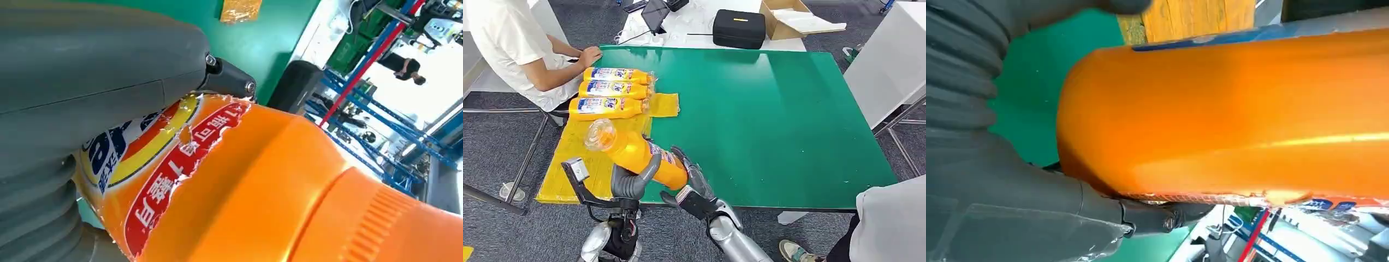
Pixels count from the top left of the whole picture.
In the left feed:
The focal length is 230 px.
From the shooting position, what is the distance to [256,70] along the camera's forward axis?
0.647m

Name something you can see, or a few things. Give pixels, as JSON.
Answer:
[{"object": "bottle", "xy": [272, 180]}]
